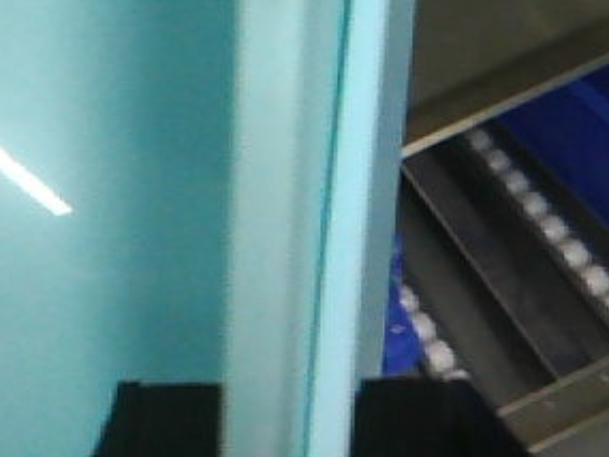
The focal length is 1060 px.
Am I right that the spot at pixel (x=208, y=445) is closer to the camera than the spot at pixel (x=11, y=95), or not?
yes

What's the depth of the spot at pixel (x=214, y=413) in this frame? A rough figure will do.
~10 centimetres

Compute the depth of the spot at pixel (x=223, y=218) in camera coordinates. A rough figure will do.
~20 centimetres

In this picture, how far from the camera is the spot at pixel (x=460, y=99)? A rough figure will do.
~54 centimetres

